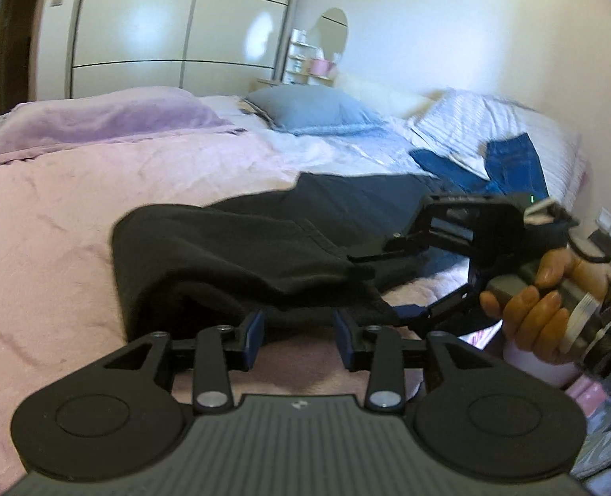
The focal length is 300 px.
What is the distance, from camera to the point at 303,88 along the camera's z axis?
100.2cm

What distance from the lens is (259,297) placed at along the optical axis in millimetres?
186

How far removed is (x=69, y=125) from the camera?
0.50 meters

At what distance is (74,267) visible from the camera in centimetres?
22.3

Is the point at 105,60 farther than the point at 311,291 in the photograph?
Yes

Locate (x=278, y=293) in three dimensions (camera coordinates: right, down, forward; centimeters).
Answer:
(-1.7, 2.9, 18.7)

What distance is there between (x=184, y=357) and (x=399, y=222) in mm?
393

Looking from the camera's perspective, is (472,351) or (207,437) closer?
(207,437)

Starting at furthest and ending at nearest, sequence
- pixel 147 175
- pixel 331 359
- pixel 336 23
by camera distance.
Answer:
pixel 336 23, pixel 147 175, pixel 331 359

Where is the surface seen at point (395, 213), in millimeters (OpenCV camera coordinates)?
(141, -53, 445)

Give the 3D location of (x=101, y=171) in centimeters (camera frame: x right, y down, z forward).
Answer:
(-39.5, -14.6, 45.6)

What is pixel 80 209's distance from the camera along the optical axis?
12.82 inches

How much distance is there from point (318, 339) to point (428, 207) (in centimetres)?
13.5

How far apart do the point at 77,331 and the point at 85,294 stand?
0.153ft

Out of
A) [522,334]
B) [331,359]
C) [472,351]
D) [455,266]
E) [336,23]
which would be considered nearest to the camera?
[472,351]

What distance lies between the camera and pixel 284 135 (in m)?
0.84

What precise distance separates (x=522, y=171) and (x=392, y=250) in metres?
0.88

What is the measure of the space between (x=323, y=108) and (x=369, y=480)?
103.5cm

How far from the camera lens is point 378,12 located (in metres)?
1.36

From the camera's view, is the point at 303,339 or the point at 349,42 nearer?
the point at 303,339

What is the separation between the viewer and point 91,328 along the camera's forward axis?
0.17 metres

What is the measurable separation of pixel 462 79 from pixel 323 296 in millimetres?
1484

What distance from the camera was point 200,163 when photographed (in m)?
0.57
